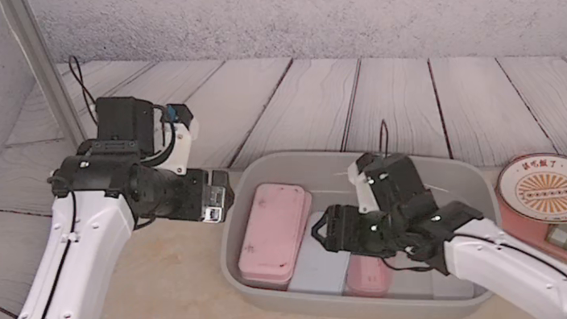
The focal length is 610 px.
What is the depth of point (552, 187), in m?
1.191
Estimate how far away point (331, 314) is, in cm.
102.0
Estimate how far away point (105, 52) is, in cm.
106.4
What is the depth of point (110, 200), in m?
0.568
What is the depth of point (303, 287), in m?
1.018
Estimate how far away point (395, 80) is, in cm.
111.1
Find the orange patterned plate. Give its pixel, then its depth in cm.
(549, 186), 119.5 cm
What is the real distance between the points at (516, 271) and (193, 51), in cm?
71.6
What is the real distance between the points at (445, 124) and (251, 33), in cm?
40.7
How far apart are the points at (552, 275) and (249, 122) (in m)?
0.739
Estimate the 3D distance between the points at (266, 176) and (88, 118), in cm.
37.7
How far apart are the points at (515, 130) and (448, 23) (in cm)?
28.8
